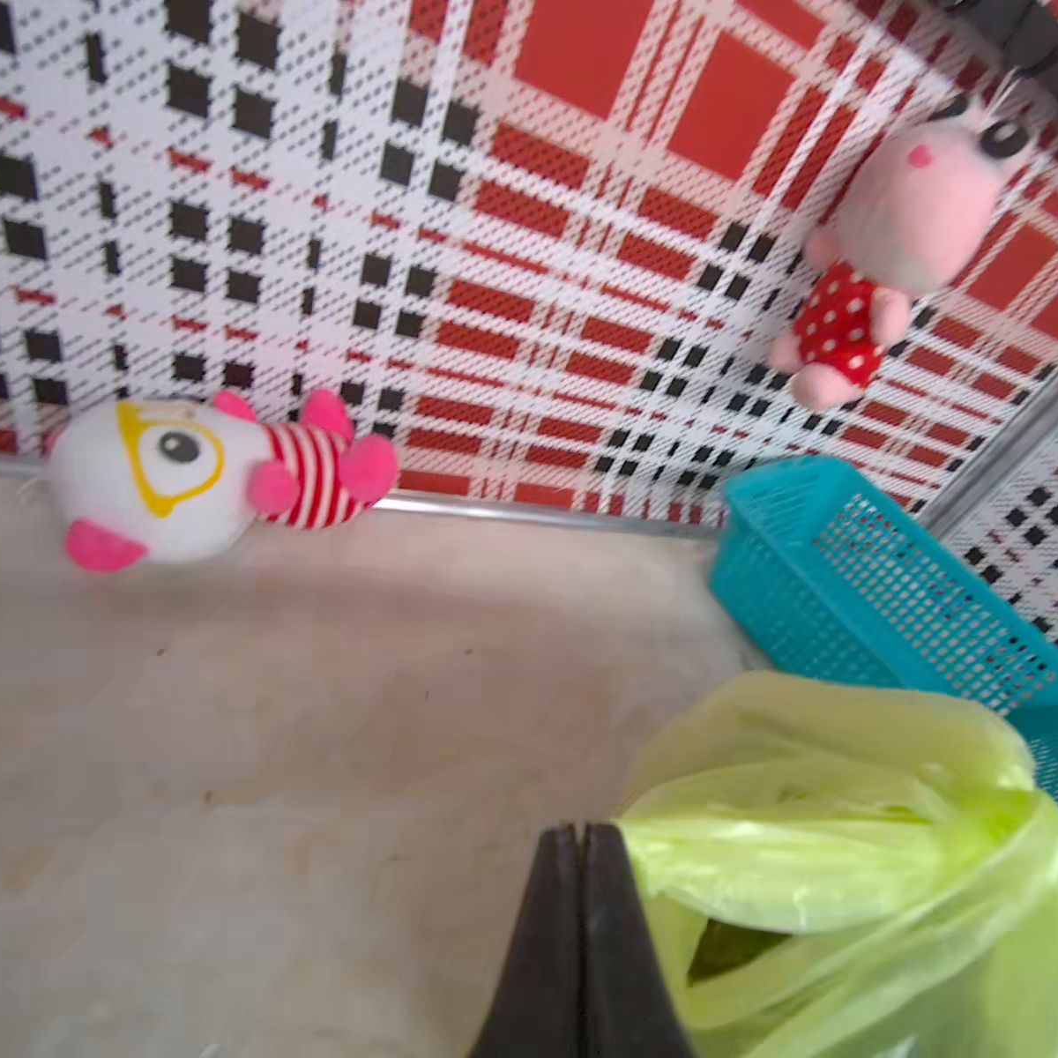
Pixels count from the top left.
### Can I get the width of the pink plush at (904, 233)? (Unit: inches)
about 3.5 in

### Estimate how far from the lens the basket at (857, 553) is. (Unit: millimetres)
about 696 mm

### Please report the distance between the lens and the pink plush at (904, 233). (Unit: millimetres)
about 393 mm

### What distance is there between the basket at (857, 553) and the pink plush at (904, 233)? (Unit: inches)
about 15.2 in

